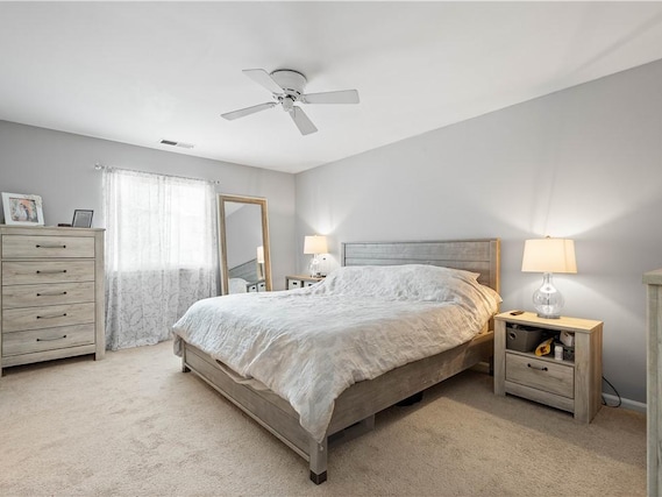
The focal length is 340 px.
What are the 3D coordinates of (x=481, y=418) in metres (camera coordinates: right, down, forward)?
(1.05, 1.19, 2.42)

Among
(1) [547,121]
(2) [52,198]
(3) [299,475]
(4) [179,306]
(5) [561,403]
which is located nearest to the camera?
(3) [299,475]

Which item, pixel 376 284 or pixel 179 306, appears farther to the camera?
pixel 179 306

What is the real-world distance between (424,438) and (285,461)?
34.2 inches

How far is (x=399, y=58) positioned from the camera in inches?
94.5

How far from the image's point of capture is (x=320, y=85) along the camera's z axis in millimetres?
2777

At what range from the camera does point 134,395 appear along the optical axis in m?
2.78

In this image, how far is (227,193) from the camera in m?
5.14

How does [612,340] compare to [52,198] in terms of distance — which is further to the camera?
[52,198]

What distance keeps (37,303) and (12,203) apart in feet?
3.45

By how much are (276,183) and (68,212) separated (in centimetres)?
287

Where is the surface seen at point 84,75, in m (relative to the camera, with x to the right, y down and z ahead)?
(-1.87, -1.31, 2.58)

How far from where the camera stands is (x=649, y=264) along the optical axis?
98.6 inches

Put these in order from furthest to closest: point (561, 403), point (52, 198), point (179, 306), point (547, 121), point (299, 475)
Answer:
point (179, 306), point (52, 198), point (547, 121), point (561, 403), point (299, 475)

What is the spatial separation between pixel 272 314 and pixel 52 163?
327cm

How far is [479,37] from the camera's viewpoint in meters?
2.17

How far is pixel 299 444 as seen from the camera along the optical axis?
188 centimetres

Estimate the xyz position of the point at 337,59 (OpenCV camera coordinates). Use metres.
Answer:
(0.05, -1.31, 2.39)

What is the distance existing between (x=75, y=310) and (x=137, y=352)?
0.83m

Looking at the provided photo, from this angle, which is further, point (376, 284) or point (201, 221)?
point (201, 221)

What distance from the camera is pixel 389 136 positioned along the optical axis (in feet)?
13.5

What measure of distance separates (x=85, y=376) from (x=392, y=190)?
3800 millimetres

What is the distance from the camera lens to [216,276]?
4951 mm
